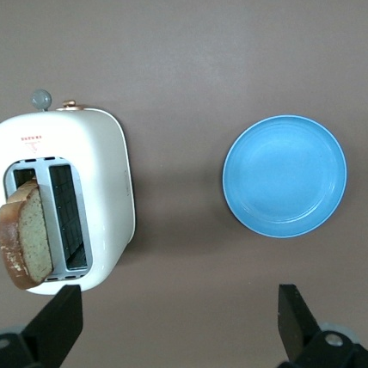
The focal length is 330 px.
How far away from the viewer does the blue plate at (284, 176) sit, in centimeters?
54.6 centimeters
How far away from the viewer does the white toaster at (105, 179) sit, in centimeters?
40.3 centimeters
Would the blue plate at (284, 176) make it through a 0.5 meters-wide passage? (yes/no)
Yes
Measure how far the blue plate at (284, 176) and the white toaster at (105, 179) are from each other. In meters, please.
0.290 meters
